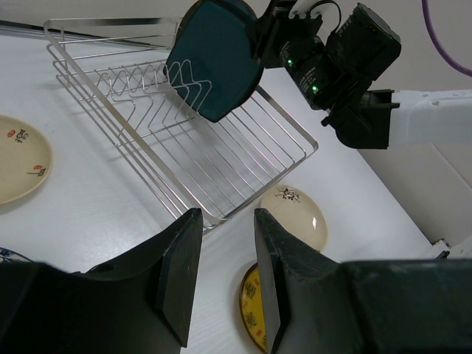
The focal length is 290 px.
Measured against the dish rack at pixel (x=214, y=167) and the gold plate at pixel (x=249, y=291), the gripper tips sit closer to the gold plate.
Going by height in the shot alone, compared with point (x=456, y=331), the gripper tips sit higher.
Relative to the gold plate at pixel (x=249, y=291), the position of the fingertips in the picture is higher.
